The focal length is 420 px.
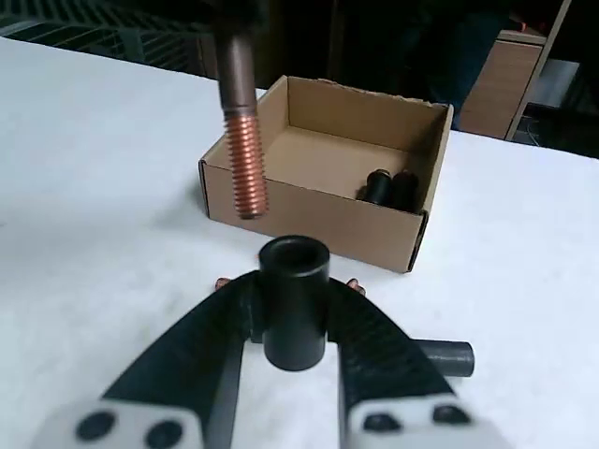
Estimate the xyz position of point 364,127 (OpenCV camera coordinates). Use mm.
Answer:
(52, -90, 389)

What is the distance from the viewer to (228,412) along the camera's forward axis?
94 millimetres

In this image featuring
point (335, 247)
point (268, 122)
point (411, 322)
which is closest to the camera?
point (411, 322)

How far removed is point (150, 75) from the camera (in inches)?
19.75

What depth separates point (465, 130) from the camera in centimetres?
112.3

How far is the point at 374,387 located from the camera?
8.5 cm

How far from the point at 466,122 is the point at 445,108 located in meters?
0.83

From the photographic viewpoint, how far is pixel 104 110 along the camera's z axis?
430 millimetres

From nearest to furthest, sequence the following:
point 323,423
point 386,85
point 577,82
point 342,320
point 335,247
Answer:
point 342,320, point 323,423, point 335,247, point 386,85, point 577,82

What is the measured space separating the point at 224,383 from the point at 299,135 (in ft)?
1.11

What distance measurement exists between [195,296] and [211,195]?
0.243 feet

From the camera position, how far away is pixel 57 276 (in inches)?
10.52

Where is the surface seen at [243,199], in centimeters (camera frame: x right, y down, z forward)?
(-1.8, -0.7, 11.5)

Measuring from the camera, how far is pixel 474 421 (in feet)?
0.25

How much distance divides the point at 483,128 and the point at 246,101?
1114 millimetres

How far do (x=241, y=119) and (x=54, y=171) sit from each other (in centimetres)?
30.4

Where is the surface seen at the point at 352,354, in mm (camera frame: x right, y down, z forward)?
(10, 30, 96)

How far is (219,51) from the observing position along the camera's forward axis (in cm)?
11.6

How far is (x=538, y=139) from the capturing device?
1.64 metres

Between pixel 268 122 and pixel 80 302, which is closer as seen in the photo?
pixel 80 302

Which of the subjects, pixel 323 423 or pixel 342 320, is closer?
pixel 342 320

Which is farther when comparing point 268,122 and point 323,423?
point 268,122

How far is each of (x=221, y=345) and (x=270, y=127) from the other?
0.30m
